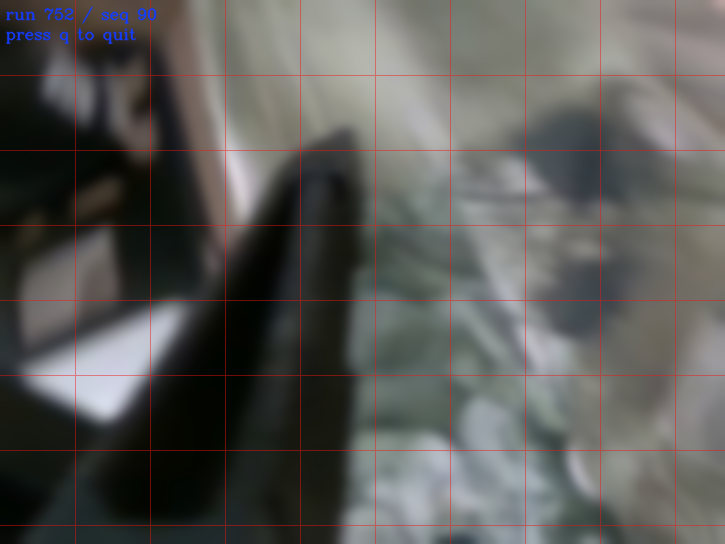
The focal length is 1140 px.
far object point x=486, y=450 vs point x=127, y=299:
point x=127, y=299
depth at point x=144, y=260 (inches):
24.2
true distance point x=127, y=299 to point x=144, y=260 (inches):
0.9
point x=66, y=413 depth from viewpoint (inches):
17.0
